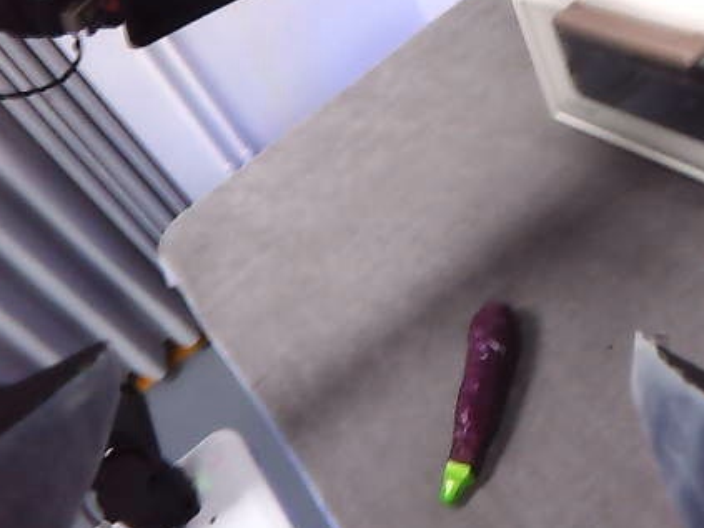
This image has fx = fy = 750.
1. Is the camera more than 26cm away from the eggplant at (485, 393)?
yes
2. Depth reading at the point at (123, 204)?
166.6cm
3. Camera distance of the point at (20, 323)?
170.6cm
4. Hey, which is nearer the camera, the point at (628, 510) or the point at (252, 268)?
the point at (628, 510)
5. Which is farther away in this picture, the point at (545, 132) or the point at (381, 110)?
the point at (381, 110)
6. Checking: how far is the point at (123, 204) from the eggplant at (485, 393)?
125.8cm
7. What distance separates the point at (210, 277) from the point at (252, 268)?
5.5cm
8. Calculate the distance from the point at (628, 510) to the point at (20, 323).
150.2cm
